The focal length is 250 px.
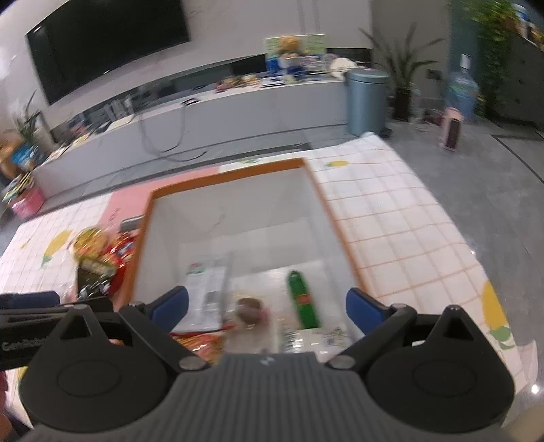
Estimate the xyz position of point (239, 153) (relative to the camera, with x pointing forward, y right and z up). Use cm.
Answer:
(140.5, -15.9, 42.8)

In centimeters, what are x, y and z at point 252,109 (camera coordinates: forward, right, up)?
(138.2, -9.0, 70.1)

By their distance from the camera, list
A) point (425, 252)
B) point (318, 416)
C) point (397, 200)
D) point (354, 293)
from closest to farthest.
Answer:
point (318, 416), point (354, 293), point (425, 252), point (397, 200)

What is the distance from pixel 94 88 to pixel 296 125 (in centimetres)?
148.3

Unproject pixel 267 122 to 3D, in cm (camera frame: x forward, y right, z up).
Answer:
(145.1, -0.1, 64.4)

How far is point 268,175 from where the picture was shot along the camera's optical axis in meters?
0.327

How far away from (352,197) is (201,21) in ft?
4.988

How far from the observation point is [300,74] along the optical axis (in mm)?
1313

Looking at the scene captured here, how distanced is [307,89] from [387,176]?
1.119m

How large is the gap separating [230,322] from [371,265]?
19.8 cm

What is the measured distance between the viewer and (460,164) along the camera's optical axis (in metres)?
1.091

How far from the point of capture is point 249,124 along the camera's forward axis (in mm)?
1450

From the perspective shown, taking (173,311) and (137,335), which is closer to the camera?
(137,335)

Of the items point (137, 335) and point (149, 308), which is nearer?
point (137, 335)

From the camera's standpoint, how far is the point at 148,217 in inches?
11.65

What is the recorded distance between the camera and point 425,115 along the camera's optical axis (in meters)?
1.496

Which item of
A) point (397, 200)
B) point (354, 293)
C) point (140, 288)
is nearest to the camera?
point (354, 293)

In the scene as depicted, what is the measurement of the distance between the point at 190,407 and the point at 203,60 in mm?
1766

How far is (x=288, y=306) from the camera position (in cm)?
30.2

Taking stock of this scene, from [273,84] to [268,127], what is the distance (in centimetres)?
27.0

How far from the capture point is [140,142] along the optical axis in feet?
4.693

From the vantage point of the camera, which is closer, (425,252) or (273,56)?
(425,252)

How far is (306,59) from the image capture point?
4.290 feet
